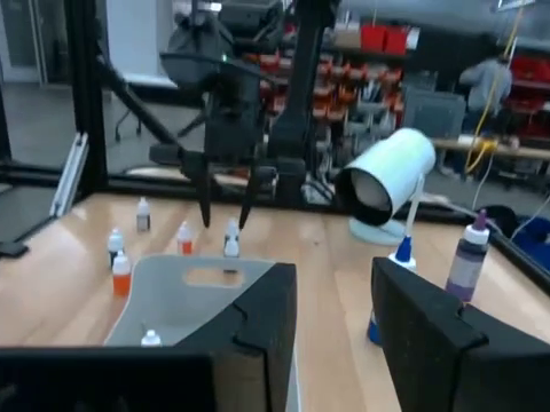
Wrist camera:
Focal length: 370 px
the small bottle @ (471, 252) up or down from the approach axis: down
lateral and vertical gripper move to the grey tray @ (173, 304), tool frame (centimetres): left by 13.3, down by 16.1
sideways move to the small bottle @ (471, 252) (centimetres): right by 19.8
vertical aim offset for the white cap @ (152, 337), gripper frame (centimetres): down by 15.2
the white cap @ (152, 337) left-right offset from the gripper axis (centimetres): left by 13.1
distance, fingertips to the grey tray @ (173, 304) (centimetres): 29.6
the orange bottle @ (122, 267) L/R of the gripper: left
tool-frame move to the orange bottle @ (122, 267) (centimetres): left by 20.3, down by 14.6, forward by 25.6
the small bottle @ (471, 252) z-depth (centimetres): 44.8
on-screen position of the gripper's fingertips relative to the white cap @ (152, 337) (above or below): above
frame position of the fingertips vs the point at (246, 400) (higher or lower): higher
